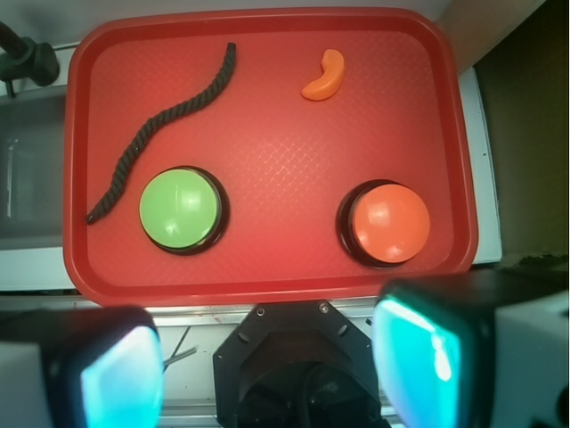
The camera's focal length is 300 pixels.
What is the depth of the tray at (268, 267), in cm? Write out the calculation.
Actual size ≈ 42.3 cm
Opposite edges: (65, 164), (467, 147)
Size in pixels = √((467 − 65)² + (164 − 147)²) = 402 px
Distance = focal length × actual size / size in pixels = 300 × 42.3 / 402 = 31.6 cm
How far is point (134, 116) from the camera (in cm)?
30.7
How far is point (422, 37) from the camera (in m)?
0.316
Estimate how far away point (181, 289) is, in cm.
29.2
